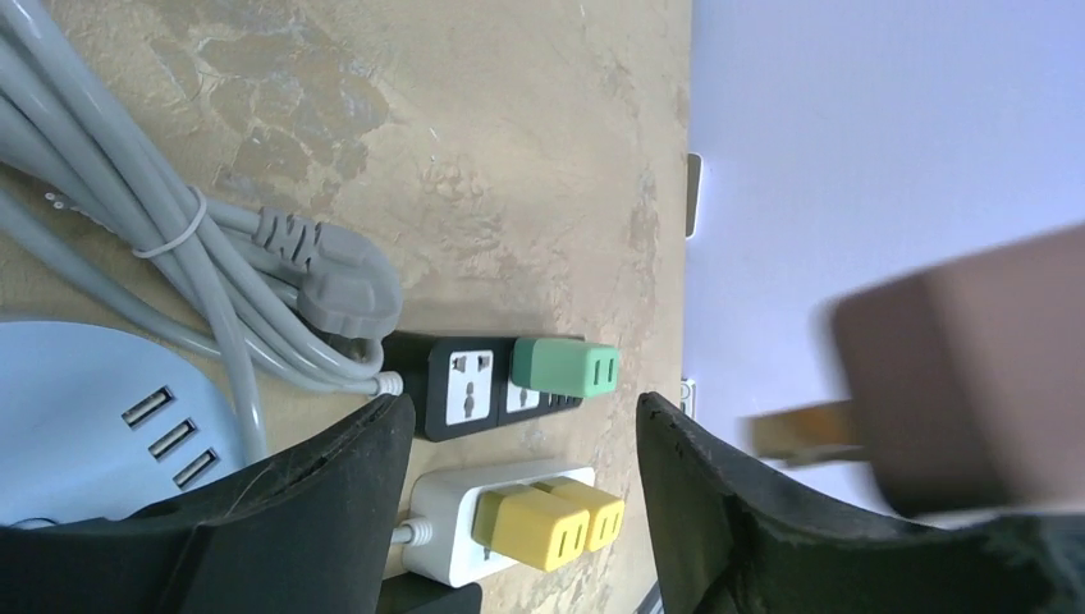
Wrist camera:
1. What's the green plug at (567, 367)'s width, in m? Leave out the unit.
0.029
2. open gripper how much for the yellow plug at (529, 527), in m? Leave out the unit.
0.034
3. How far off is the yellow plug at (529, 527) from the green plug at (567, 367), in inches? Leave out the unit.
3.1
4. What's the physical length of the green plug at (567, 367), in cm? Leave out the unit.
5.6
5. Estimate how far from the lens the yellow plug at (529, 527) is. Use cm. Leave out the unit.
26.0
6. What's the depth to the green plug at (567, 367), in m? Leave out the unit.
0.277
